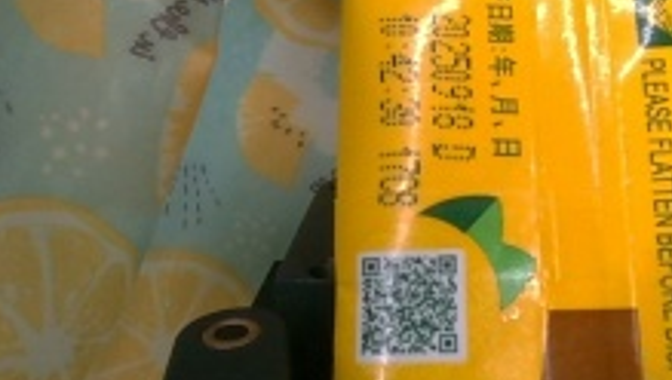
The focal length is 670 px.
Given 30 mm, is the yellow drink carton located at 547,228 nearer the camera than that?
no
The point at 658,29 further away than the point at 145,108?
no
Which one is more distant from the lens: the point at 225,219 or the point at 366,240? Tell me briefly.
The point at 225,219 is farther.
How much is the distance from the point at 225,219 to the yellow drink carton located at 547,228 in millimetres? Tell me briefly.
Around 118 mm.
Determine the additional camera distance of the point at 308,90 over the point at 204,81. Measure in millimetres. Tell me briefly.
About 46 mm further away.
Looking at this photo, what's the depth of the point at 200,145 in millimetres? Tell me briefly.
Maybe 180 mm.
